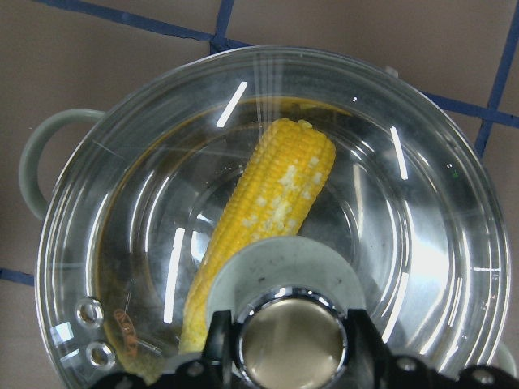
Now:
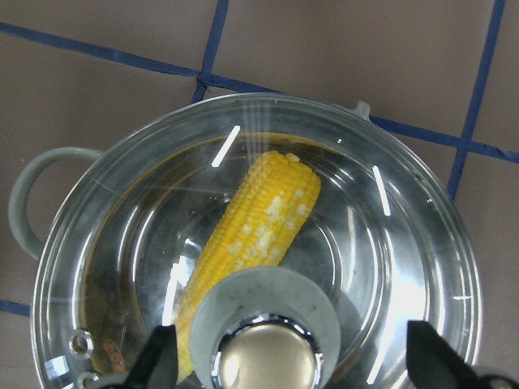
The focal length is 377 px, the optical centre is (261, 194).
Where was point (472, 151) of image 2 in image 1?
[497, 122]
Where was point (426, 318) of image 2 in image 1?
[449, 290]
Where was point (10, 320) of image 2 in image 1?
[22, 290]
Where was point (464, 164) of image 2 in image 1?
[488, 136]
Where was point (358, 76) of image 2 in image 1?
[379, 41]
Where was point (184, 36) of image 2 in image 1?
out of view
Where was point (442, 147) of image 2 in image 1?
[466, 118]
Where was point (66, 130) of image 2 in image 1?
[74, 97]
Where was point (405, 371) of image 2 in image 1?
[425, 346]
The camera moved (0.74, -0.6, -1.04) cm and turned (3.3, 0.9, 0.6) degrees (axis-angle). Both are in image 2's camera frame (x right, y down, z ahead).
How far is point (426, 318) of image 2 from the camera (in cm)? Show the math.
Match in image 1: (449, 290)
Lens distortion: small
With the camera's turn undone = (449, 290) rotated by (-3.3, -0.9, -0.6) degrees = (446, 311)
Shift in x = 446 - 426 = 20 px
Pixels from centre = 446 - 261 = 185 px
Depth = (focal length * move right - pixels from centre * move ahead) / shift = (377 * 0.74 - 185 * (-1.04)) / 20 = (278.98 - (-192.4)) / 20 = 471.38 / 20 = 23.6 cm
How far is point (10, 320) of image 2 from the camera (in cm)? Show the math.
Match in image 1: (22, 290)
Lens distortion: small
With the camera's turn undone = (22, 290) rotated by (-3.3, -0.9, -0.6) degrees = (11, 317)
Shift in y = 317 - 320 = -3 px, too small to triangulate
Estimated depth: about 33.5 cm
